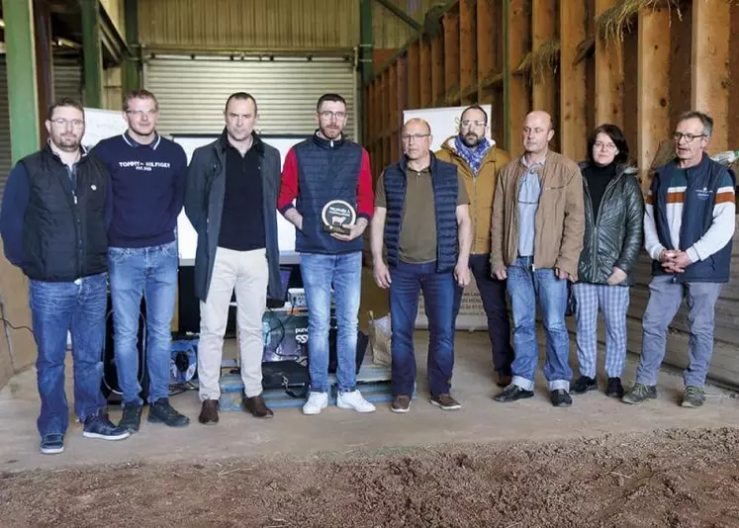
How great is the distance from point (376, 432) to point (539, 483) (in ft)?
3.11

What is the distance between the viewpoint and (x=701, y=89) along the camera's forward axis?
4070 mm

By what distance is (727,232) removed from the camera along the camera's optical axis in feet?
11.6

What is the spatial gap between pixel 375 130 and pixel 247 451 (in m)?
9.69

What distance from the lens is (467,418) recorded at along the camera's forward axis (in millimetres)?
3617

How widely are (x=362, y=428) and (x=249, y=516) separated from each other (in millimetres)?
1100

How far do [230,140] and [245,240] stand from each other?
0.52 metres

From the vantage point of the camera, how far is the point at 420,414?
3.69 meters

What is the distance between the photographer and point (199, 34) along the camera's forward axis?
43.2ft

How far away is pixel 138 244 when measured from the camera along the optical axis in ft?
11.0

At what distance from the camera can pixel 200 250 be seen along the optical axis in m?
3.45

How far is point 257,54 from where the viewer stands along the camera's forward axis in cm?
1320

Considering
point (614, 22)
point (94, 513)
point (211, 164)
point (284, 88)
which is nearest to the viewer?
point (94, 513)

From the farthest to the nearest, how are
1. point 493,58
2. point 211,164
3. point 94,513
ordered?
1. point 493,58
2. point 211,164
3. point 94,513

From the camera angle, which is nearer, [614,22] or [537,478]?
[537,478]

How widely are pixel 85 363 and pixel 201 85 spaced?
10.7 m

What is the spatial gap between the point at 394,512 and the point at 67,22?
9.96 metres

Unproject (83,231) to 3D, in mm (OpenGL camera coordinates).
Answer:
(-1301, 146, -3117)

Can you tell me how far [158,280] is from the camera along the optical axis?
3428 mm

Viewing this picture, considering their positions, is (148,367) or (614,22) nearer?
(148,367)

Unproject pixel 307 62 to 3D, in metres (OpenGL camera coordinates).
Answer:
(-1.21, 3.92, -13.34)

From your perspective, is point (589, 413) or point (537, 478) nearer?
point (537, 478)

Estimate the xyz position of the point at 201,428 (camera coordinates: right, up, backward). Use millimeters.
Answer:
(-858, -841, -3496)
